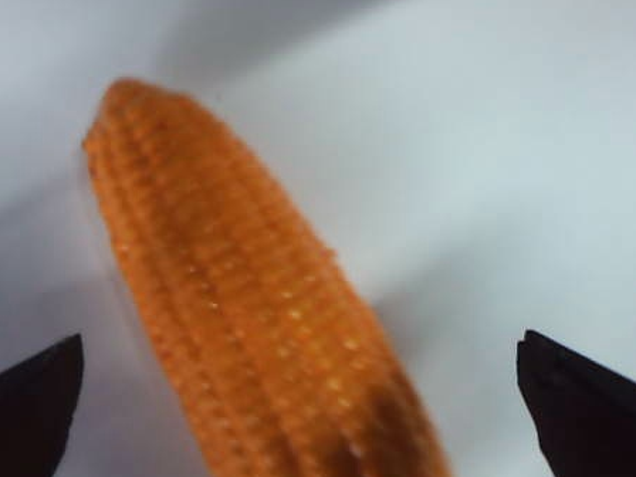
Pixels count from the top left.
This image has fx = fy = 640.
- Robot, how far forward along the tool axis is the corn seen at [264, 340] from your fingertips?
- 10 mm
